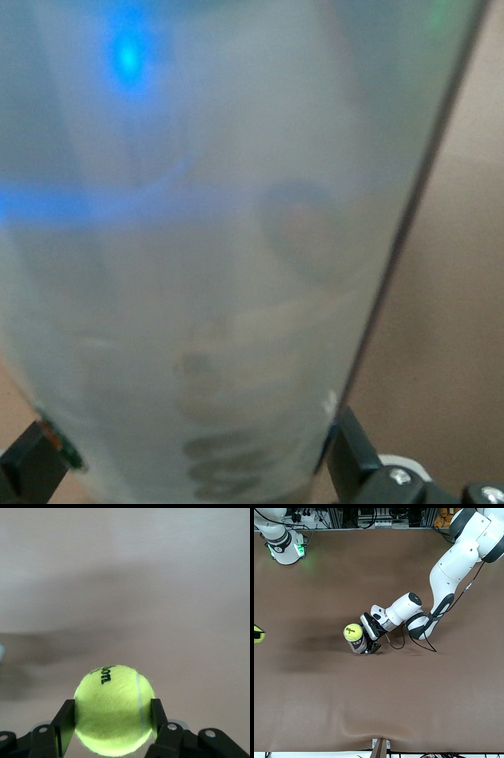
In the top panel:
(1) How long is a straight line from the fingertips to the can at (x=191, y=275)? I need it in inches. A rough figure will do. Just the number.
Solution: 3
